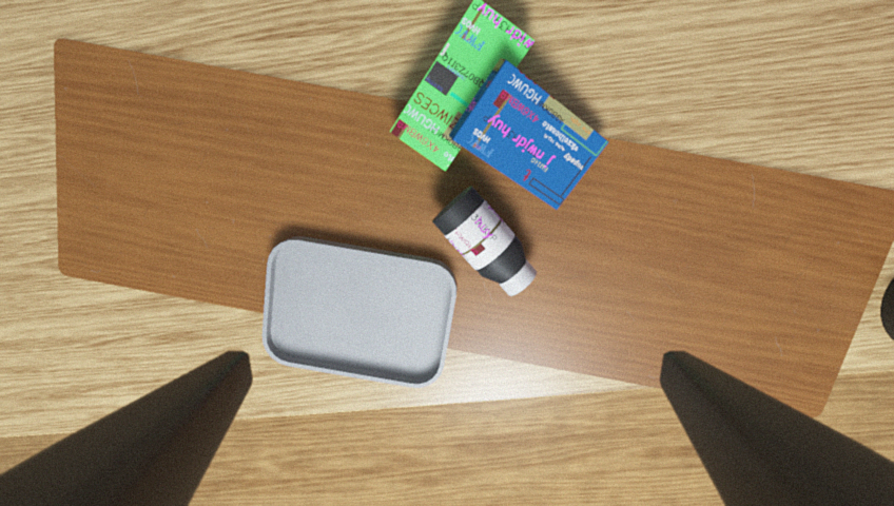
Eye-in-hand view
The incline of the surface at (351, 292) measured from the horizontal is 0°.
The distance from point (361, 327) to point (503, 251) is 15.2 cm.
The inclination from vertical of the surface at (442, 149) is 90°.
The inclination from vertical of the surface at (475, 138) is 70°.
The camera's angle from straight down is 15°.
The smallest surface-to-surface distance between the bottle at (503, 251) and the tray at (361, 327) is 2.1 cm.
